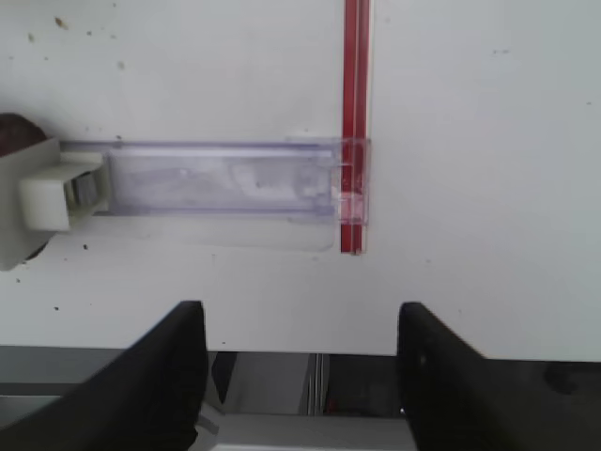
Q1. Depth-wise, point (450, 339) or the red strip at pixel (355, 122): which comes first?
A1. Point (450, 339)

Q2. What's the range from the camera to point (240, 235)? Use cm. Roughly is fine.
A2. About 22 centimetres

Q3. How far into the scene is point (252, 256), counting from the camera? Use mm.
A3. About 222 millimetres

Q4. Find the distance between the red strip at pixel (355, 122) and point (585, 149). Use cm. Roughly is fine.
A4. About 10 centimetres

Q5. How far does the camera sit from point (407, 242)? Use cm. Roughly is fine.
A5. About 22 centimetres

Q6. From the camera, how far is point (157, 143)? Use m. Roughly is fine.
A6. About 0.21 metres

